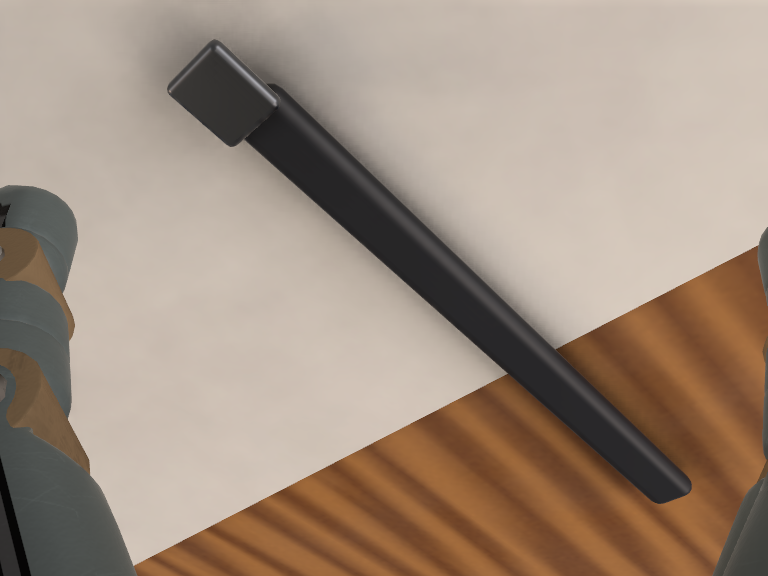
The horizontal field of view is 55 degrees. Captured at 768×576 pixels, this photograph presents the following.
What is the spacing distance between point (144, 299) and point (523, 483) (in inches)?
5.99

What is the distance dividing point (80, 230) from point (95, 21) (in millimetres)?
63

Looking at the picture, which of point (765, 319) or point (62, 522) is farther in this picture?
point (765, 319)

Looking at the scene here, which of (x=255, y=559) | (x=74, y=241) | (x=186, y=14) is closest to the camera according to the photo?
(x=74, y=241)

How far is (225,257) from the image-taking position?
0.678ft

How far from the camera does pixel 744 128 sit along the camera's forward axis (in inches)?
6.69

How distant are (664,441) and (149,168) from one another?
0.620ft

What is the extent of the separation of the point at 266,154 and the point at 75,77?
0.159ft

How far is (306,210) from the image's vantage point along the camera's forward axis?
19.4cm

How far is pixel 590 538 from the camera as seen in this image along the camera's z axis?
0.295 metres

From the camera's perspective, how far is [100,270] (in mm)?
213

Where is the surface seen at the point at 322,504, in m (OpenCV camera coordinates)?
(-0.025, 0.087, 0.292)

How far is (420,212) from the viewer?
0.629ft

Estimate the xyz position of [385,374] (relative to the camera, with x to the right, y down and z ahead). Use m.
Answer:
(0.000, 0.028, 0.234)

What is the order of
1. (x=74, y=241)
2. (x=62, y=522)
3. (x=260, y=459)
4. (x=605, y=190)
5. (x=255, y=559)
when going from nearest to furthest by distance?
(x=62, y=522) → (x=74, y=241) → (x=605, y=190) → (x=260, y=459) → (x=255, y=559)

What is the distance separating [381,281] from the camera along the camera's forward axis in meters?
0.208

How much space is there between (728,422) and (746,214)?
8.8 cm

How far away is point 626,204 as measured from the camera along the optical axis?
186 mm

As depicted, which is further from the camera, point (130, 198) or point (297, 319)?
point (297, 319)

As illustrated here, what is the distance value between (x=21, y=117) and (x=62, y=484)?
0.452 feet

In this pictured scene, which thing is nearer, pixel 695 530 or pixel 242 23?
pixel 242 23

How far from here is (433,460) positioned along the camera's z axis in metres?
0.268

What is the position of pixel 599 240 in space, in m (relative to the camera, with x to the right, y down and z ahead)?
(0.057, -0.013, 0.194)
